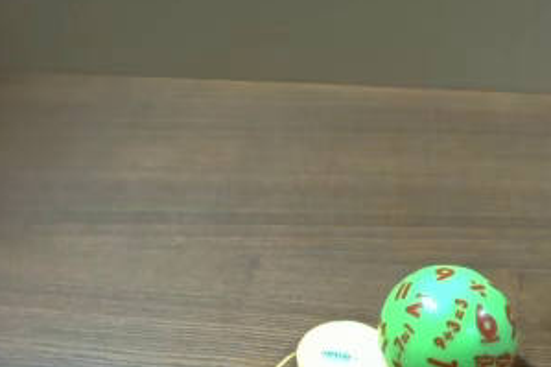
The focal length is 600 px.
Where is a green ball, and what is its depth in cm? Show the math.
Pixel: (448, 321)
Edge pixels: (378, 334), (515, 334)
Span in pixels = 515 − 378 = 137 px
Real span ≈ 6.2 cm
Depth = focal length × real span ÷ span in pixels = 600 × 6.2 ÷ 137 = 27.2 cm
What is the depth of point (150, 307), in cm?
35.3
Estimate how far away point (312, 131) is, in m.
0.54
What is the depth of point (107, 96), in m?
0.60
